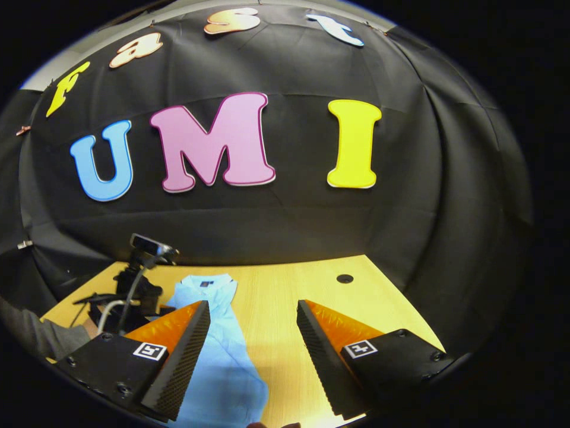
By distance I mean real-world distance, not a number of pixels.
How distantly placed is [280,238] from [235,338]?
0.376 m

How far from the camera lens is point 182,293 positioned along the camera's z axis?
1.525 feet

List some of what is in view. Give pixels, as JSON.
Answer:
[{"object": "grey sleeve", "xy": [41, 336]}]

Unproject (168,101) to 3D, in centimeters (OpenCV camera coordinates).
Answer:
(-31.0, -37.5, 38.0)

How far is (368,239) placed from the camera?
664 mm

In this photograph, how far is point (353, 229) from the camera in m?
0.635

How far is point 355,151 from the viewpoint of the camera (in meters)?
0.514

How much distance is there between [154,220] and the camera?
20.60 inches

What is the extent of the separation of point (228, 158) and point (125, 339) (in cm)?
50.1

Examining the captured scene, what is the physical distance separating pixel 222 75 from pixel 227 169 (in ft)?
1.073

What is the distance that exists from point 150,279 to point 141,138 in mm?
551

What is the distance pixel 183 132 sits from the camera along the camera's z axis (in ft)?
1.398

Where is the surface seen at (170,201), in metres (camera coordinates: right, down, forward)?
(-0.349, -0.047, 0.506)

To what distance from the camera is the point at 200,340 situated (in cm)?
9.2

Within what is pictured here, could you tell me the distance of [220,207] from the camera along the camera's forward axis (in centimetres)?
53.9

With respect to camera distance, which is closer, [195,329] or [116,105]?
[195,329]

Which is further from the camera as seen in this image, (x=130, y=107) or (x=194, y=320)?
(x=130, y=107)

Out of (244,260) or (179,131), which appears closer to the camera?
(179,131)
